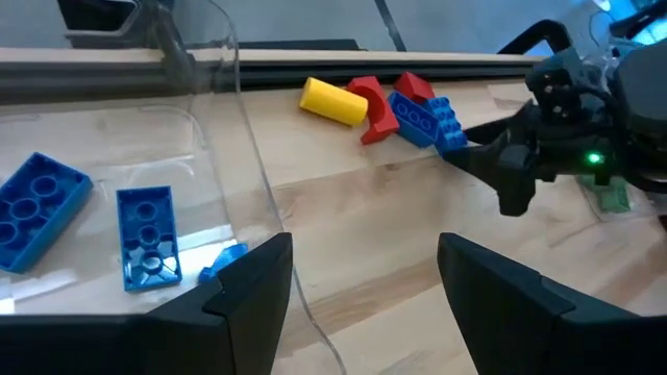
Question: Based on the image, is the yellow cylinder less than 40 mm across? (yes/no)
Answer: Yes

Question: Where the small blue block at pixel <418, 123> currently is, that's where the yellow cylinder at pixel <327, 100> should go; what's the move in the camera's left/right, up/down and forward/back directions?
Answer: Right: 97 mm, down: 11 mm, forward: 50 mm

